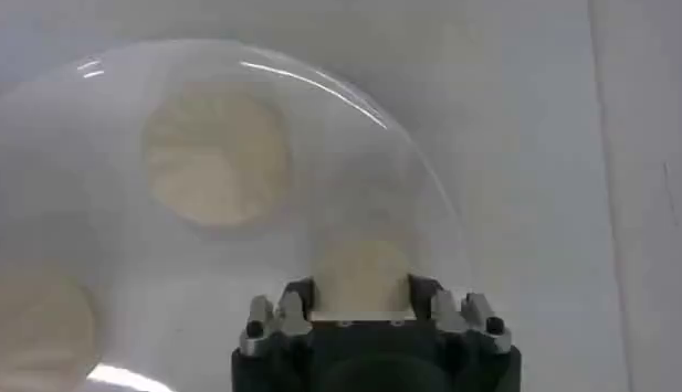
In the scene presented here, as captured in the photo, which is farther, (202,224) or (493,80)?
(493,80)

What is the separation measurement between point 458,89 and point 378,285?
16.8 centimetres

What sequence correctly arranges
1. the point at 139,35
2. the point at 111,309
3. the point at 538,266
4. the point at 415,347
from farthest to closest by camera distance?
the point at 538,266, the point at 139,35, the point at 111,309, the point at 415,347

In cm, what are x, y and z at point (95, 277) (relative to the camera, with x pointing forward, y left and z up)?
(20.1, 13.8, -4.6)

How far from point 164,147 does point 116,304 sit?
0.305 feet

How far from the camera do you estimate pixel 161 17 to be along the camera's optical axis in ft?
0.748

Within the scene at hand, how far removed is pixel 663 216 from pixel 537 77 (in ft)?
0.536

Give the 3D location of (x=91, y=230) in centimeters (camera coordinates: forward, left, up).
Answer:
(20.2, 14.0, -1.9)

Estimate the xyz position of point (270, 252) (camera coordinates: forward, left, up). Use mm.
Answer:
(223, 44, -35)

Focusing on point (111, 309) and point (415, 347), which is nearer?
point (415, 347)

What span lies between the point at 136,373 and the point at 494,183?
267 mm

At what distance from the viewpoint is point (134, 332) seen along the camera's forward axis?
20.4 cm

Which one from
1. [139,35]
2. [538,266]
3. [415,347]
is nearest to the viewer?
[415,347]

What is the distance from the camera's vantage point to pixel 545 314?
27.1 centimetres

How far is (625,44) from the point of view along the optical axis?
0.315 meters

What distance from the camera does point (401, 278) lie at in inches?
7.60

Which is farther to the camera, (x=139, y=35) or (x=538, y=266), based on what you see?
(x=538, y=266)

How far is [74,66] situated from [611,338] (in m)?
0.412

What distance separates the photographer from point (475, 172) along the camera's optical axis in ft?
0.884

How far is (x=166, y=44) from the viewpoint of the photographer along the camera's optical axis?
0.200 metres

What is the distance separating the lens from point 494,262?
0.265 metres

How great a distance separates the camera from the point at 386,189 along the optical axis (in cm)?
23.5

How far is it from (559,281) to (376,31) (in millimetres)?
237
